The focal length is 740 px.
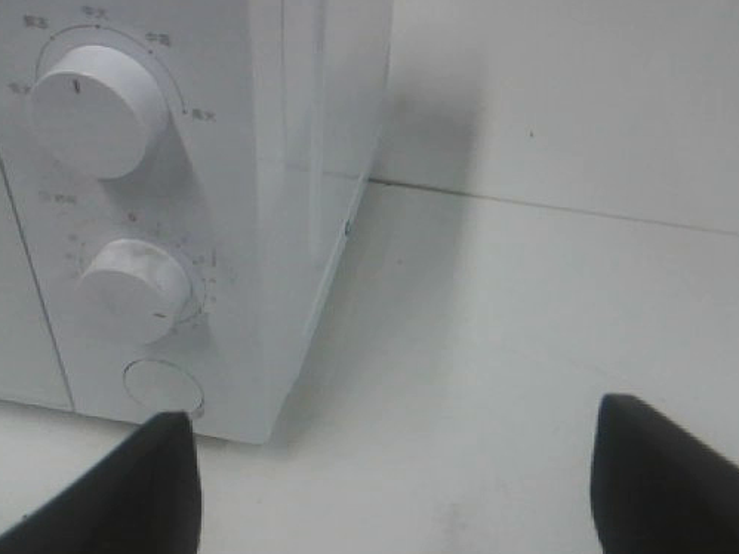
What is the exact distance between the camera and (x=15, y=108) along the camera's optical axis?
0.791 ft

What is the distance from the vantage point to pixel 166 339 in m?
0.297

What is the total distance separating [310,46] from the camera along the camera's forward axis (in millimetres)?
271

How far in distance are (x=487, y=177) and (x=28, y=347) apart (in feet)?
1.102

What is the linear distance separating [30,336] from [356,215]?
0.230 meters

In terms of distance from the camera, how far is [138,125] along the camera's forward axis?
0.217 metres

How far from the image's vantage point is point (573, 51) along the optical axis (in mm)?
719

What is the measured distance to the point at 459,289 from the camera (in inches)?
17.71

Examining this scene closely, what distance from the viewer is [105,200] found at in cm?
25.7

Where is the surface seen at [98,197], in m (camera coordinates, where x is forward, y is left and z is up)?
(0.257, 0.093, 0.027)

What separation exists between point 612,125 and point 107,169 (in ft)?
1.600

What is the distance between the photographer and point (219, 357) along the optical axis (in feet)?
0.980

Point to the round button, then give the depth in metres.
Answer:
(162, 384), 0.314 metres

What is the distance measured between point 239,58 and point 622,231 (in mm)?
366

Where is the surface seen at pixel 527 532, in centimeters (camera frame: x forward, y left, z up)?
(33.6, -7.1, -11.5)

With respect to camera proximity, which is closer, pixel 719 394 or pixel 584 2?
pixel 719 394

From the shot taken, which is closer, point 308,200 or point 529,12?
point 308,200

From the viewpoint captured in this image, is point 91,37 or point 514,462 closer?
point 91,37
